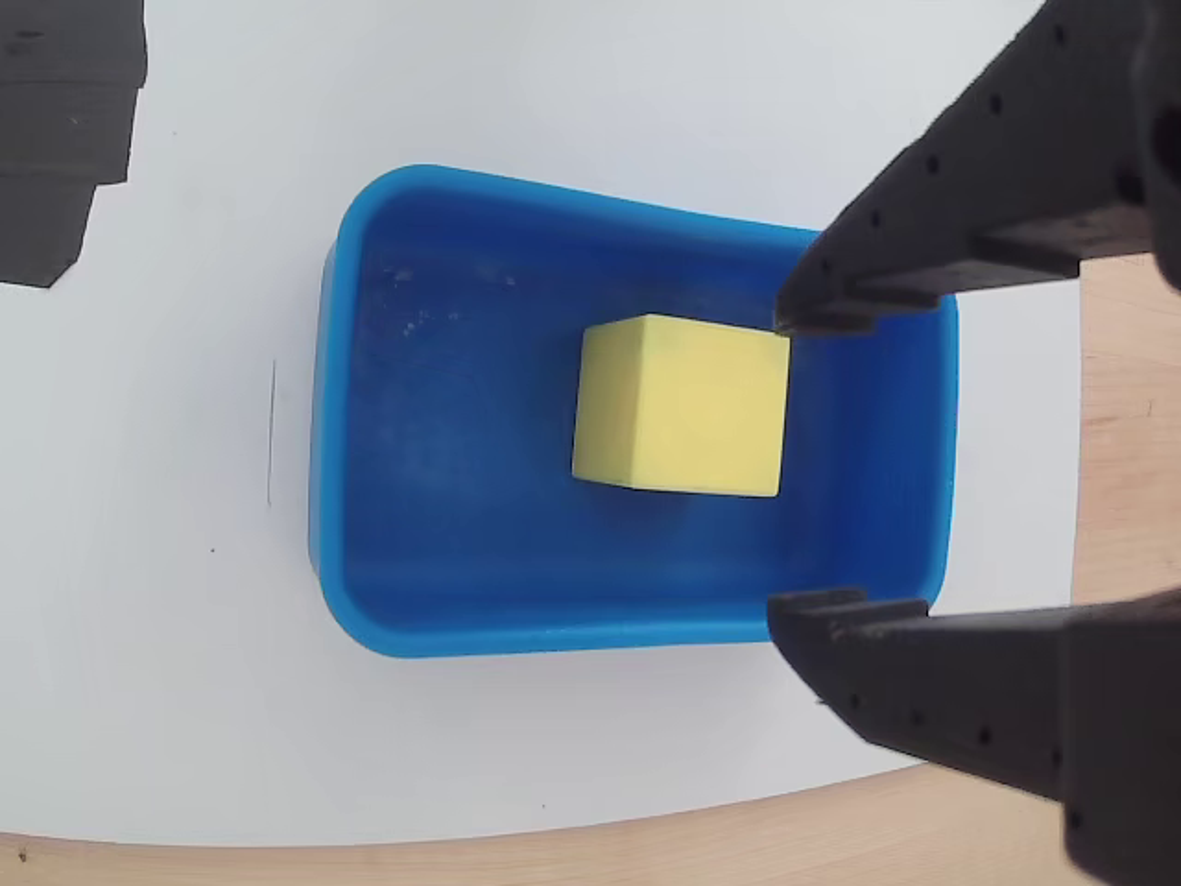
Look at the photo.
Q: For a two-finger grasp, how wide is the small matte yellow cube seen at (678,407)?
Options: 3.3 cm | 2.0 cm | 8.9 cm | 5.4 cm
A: 3.3 cm
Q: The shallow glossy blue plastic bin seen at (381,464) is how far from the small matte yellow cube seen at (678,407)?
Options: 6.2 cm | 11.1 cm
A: 6.2 cm
